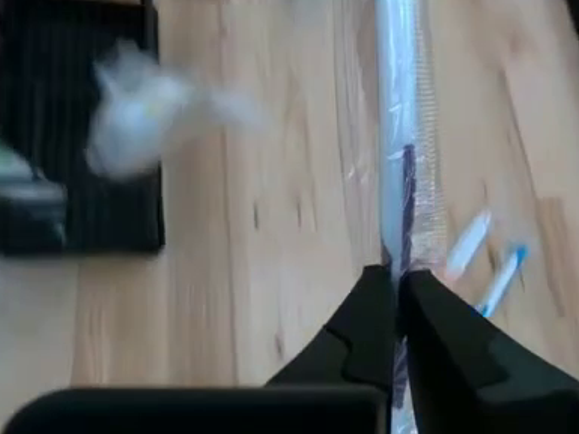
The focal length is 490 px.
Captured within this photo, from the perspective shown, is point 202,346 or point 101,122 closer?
point 202,346

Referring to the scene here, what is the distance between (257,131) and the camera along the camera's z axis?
1.035ft

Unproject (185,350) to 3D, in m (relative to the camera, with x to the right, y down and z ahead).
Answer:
(-0.053, 0.070, 0.266)

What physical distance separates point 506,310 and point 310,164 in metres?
0.164

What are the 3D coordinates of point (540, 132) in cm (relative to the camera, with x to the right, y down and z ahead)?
(20.4, -6.9, 37.4)

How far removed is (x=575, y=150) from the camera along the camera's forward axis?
1.239 feet

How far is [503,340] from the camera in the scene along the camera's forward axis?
0.224ft

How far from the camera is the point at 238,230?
11.50 inches

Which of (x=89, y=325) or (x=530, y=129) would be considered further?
(x=530, y=129)

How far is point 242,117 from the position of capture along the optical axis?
31.6 cm

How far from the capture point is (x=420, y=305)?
8.2 centimetres

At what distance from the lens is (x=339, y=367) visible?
0.063m

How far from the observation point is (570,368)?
31.4cm

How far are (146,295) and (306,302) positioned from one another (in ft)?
0.285

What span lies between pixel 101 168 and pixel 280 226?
0.104 meters

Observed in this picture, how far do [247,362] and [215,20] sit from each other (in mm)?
223

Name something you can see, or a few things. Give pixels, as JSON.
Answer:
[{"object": "clear wrapper", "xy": [397, 266]}]

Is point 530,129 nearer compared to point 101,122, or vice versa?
point 101,122
